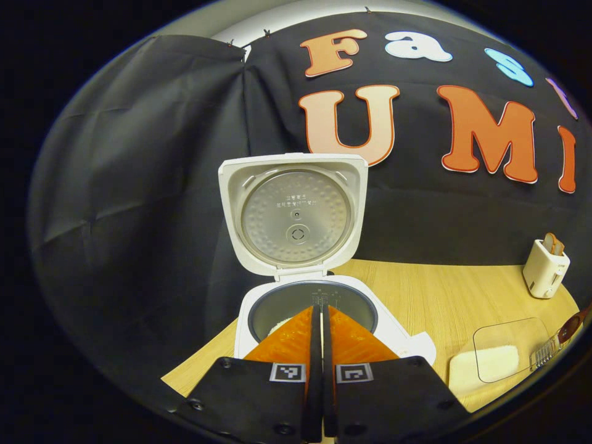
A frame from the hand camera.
I'd like to know the distance between the surface at <312, 258> and the surface at <195, 98>. Round it.

approximately 32 inches

Say how far the surface at <195, 214> is from the surface at <327, 252>. Round it.

approximately 20 inches

closer to camera: the surface at <267, 190> or the surface at <312, 258>?

the surface at <267, 190>

How far away does the surface at <346, 91> sit from the point where this was shot? Round it.

approximately 19 inches

Please report the distance between the lens and the surface at <195, 214>. Round it.

approximately 26 inches

When you look at this photo, can you tell me which of the two, the surface at <287, 156> or the surface at <327, 252>, is positioned farther away from the camera that took it?

the surface at <327, 252>

Any idea how far the surface at <346, 91> is from the surface at <267, 190>? Round it.

approximately 19 inches

